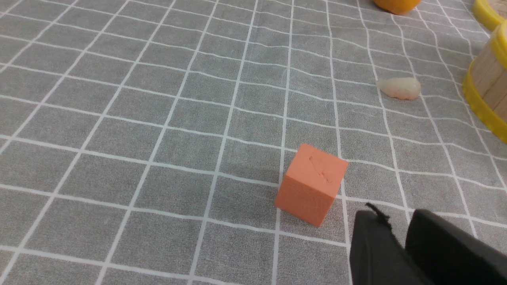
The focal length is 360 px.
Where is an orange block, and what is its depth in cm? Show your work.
Position in the image: (311, 183)
Opposite edges: (295, 216), (325, 152)
Size in pixels = sqrt((325 - 295)**2 + (216 - 152)**2) = 71 px
Actual size ~ 4.7 cm
Distance = focal length * actual size / size in pixels = 360 * 4.7 / 71 = 23.8 cm
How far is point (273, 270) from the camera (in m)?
0.21
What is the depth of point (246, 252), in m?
0.22
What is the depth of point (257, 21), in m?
0.43
